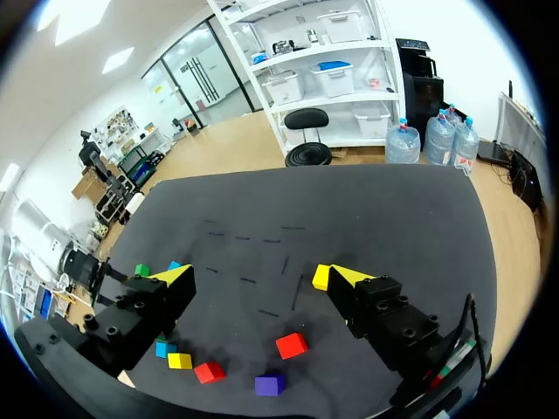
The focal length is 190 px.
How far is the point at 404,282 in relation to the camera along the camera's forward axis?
0.192 meters

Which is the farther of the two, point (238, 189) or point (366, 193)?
point (238, 189)

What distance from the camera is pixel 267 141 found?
236.3 centimetres

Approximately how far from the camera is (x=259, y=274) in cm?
30.1

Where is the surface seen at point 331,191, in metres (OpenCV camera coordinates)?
(0.131, -0.025, 0.364)

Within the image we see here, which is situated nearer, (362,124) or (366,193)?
(366,193)

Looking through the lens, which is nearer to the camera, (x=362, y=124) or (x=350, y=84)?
(x=350, y=84)

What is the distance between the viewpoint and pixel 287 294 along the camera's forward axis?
0.258 metres

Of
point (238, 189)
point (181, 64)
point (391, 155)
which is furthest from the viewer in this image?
point (181, 64)

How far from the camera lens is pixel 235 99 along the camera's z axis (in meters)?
3.509

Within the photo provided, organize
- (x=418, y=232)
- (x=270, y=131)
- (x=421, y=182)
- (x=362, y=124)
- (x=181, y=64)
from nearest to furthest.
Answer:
(x=418, y=232), (x=421, y=182), (x=362, y=124), (x=270, y=131), (x=181, y=64)

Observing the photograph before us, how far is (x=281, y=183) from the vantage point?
0.441 m

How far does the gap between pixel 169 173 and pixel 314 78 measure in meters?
2.989

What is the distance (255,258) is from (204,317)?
14.9 centimetres

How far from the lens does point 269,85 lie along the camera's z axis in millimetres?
1267

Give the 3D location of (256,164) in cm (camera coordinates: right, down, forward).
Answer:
(-13.0, -44.9, 208.5)

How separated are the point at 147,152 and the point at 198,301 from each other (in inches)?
193.02

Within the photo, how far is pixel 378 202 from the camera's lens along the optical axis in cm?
29.9

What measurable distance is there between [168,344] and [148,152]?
16.297 feet

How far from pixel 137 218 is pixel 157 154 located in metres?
4.202

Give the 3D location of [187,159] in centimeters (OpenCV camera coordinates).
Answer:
(-152.0, -84.2, 319.7)

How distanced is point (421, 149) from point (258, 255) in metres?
1.621

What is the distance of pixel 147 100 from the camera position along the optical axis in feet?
11.903
